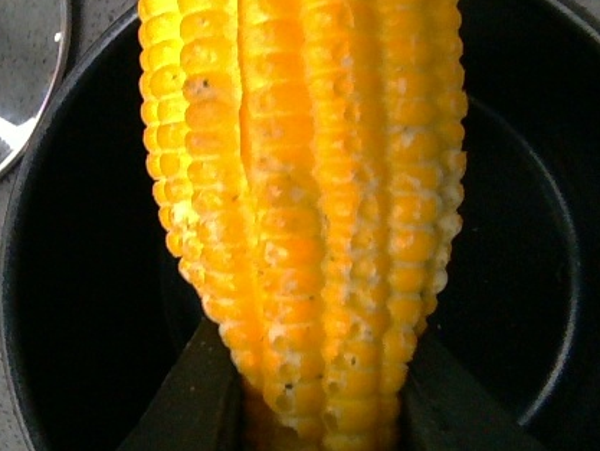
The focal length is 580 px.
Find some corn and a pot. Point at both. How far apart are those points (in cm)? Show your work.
Corn: pixel (301, 130), depth ≈ 7.2 cm
Pot: pixel (557, 245), depth ≈ 18.7 cm
Offset across the image ≈ 10.1 cm
Depth offset = 18.7 - 7.2 = 11.5 cm
Straight-line distance = sqrt(offset across the image^2 + depth offset^2) = sqrt(10.1^2 + 11.5^2) = 15.3 cm
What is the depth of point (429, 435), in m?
0.067
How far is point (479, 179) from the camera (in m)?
0.198
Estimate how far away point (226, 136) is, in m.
0.075
